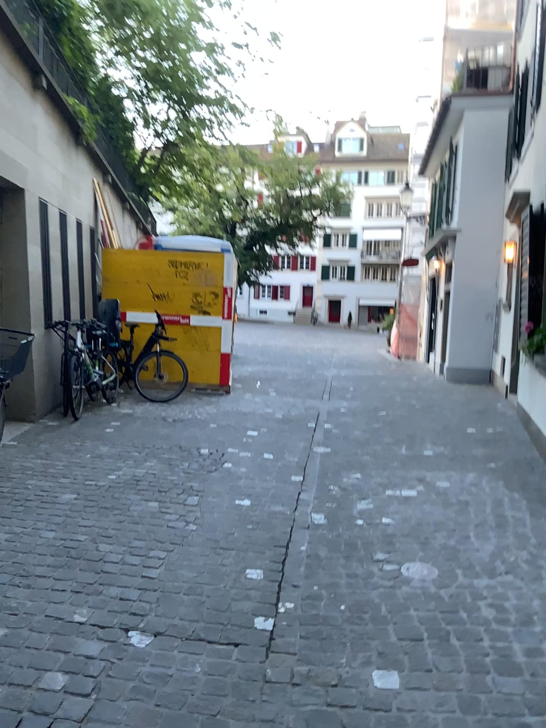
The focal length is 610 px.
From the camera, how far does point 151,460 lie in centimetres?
485

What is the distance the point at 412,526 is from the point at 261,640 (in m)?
1.46

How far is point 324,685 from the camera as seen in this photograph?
2109 mm

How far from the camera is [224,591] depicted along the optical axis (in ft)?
9.02

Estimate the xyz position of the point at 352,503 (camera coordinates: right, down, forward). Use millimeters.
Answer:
(532, 972, 3992)

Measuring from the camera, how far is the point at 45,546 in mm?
3107

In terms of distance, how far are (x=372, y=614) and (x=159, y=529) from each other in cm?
137

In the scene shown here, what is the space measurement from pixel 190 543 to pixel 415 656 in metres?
1.40

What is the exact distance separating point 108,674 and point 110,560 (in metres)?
0.92

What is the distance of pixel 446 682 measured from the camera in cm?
211

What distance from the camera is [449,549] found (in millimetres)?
3209

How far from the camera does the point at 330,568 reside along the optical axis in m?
3.02

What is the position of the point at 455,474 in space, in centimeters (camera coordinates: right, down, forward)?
(136, 88, 450)

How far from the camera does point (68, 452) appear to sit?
16.1ft

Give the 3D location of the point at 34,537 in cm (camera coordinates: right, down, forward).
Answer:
(-126, 96, 321)

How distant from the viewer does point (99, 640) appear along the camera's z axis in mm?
2297
